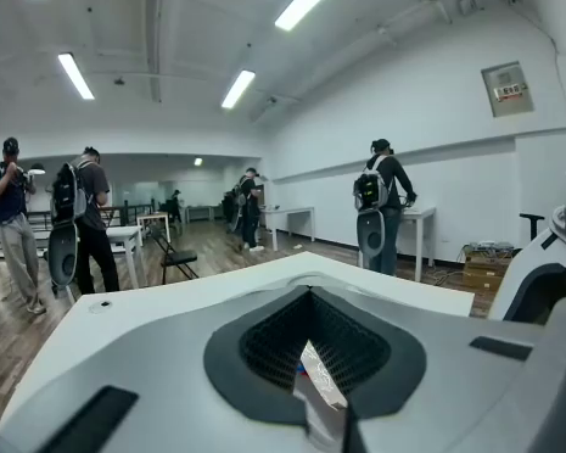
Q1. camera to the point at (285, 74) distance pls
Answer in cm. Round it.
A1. approx. 287 centimeters

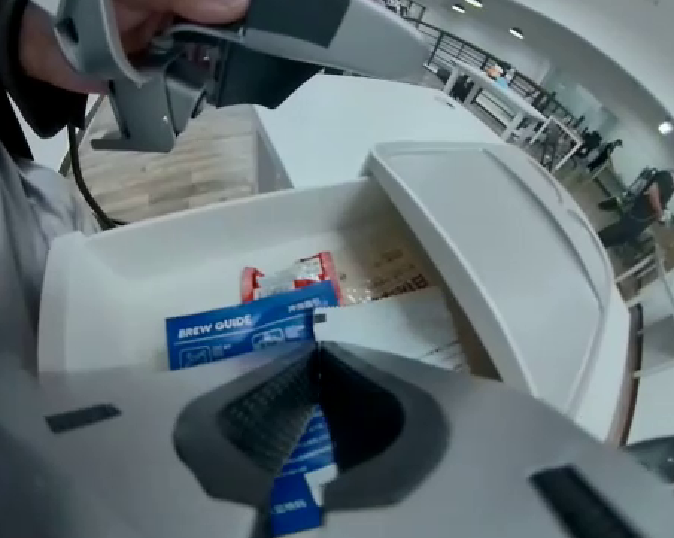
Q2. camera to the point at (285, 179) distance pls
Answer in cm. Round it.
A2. approx. 23 centimeters

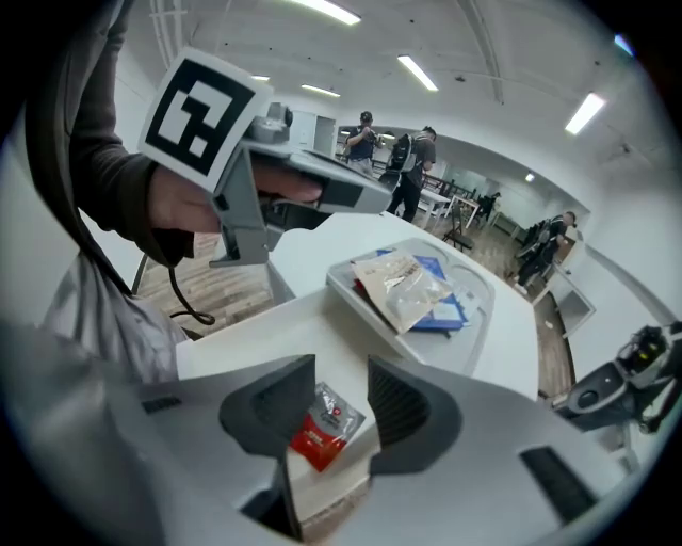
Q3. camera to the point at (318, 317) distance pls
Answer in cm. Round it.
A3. approx. 22 centimeters

